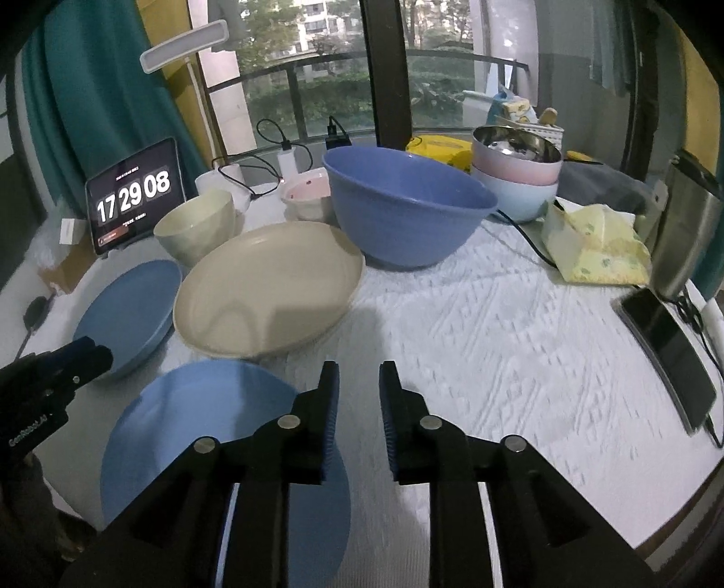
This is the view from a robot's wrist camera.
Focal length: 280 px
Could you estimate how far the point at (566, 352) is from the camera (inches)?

6.8 inches

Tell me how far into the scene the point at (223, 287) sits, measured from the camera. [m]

0.283 meters

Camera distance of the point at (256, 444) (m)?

0.066 meters

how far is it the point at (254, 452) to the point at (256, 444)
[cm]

0.3 centimeters

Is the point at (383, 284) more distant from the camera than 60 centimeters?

No

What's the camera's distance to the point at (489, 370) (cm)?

18.0 centimeters

